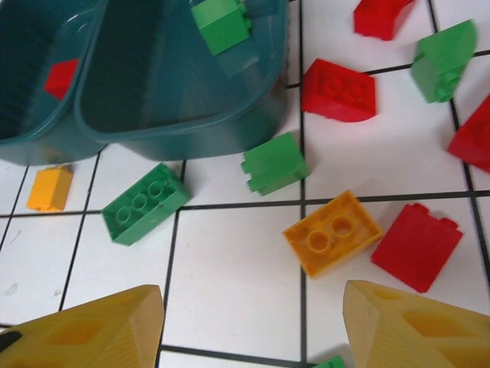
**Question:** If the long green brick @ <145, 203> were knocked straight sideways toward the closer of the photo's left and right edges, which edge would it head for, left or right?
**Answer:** Left.

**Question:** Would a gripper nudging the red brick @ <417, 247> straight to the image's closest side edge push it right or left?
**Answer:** Right.

